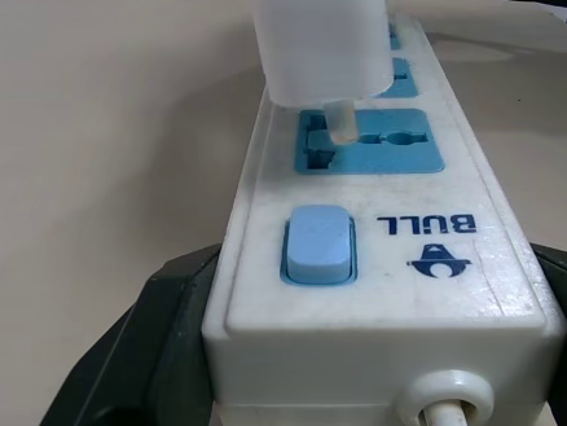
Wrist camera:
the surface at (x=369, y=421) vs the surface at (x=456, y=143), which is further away the surface at (x=456, y=143)
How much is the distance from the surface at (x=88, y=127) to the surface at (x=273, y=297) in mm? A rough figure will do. about 166 millimeters
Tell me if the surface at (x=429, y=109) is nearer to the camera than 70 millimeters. no
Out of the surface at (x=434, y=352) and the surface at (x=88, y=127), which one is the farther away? the surface at (x=88, y=127)
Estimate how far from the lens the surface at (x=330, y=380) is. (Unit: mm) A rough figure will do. about 83 millimeters
